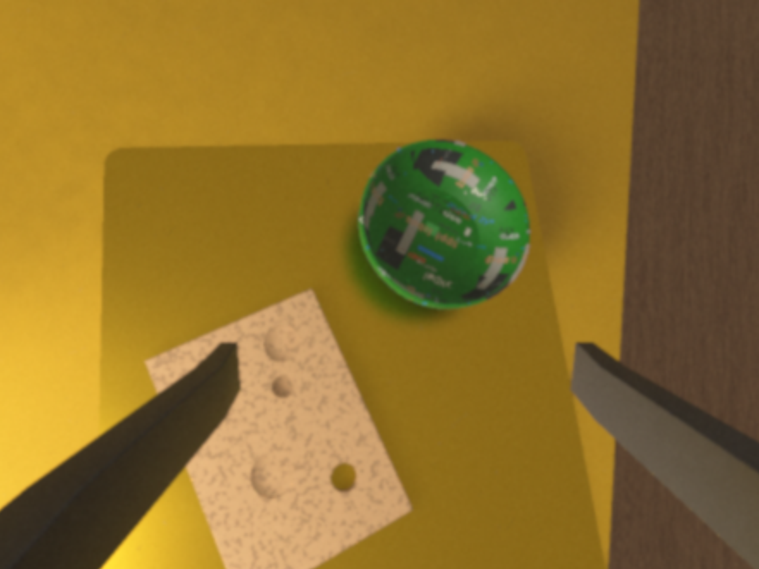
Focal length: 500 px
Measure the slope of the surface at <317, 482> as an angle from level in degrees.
0°.
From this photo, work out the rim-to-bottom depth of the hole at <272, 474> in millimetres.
3 millimetres.
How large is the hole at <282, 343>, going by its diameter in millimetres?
30 millimetres.
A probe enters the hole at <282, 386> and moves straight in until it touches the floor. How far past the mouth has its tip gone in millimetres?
6 millimetres.
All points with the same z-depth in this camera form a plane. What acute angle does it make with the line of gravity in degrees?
74°.
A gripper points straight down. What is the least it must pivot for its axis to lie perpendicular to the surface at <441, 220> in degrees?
0°.
